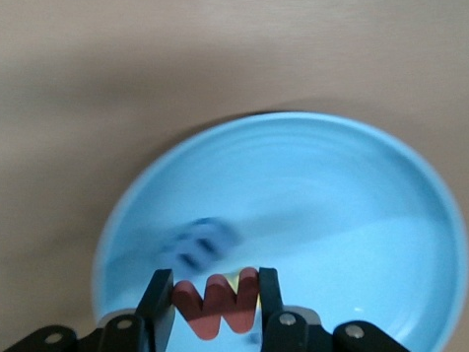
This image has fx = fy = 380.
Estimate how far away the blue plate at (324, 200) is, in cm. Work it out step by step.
Physical span ~ 18.4 cm
Edge pixels: (119, 203), (467, 250)
Span in pixels = sqrt((467 - 119)**2 + (250 - 203)**2) = 351 px
Distance = focal length * physical span / span in pixels = 380 * 18.4 / 351 = 19.9 cm
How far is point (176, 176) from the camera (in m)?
0.19
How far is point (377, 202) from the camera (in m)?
0.21
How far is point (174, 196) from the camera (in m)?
0.20
